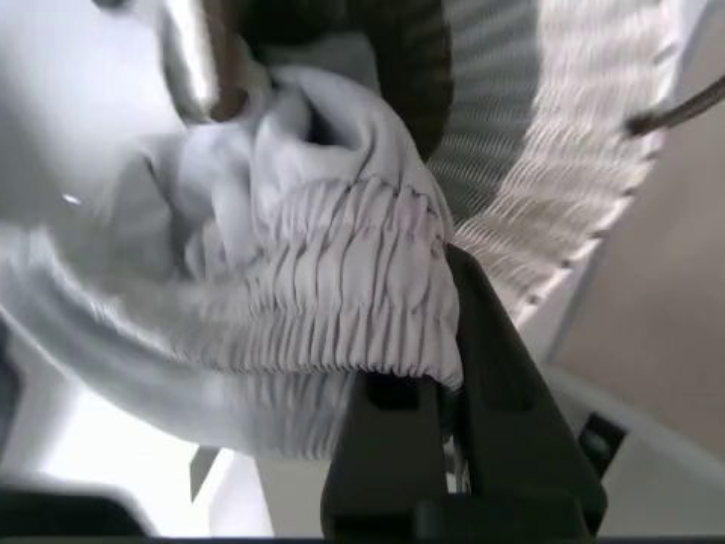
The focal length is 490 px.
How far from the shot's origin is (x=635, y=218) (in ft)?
2.909

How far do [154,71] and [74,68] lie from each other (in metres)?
0.087

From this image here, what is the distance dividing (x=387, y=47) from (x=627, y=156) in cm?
34.3

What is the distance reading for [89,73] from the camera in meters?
0.596

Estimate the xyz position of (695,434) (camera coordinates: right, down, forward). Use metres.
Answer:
(0.514, 0.251, 0.718)

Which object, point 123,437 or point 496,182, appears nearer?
point 496,182

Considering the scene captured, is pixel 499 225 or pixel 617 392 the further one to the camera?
pixel 617 392

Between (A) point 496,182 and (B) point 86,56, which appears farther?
(B) point 86,56

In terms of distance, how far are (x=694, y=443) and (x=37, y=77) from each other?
1.023 m

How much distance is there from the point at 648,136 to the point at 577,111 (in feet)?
0.252

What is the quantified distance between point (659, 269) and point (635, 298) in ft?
0.213

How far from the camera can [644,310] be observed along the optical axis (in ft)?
2.737

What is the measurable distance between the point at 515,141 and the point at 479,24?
0.426 ft

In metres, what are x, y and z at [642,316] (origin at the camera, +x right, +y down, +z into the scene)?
(0.497, 0.079, 0.834)

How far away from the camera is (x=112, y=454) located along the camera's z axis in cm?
73.1

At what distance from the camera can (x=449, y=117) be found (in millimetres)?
551

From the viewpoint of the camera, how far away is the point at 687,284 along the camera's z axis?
0.786 metres

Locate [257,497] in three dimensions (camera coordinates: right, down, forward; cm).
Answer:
(-12.2, 26.4, 57.5)

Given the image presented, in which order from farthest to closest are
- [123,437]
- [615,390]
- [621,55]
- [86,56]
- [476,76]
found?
[615,390]
[123,437]
[86,56]
[476,76]
[621,55]

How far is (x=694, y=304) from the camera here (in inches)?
30.32

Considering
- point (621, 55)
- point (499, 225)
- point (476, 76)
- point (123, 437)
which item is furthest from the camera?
point (123, 437)

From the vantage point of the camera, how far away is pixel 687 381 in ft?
2.451

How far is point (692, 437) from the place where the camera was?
0.721 meters
